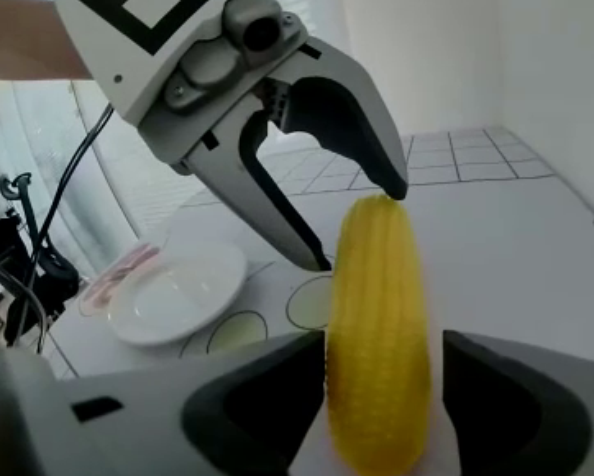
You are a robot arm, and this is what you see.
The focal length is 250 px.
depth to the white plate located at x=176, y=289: 237 mm
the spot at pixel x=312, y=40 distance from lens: 112 mm
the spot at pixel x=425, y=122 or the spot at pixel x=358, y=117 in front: The spot at pixel x=358, y=117
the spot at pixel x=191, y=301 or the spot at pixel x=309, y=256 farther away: The spot at pixel x=191, y=301
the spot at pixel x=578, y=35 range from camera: 77 mm
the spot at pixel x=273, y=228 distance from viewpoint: 125 mm
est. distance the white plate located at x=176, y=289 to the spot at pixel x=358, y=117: 216 mm
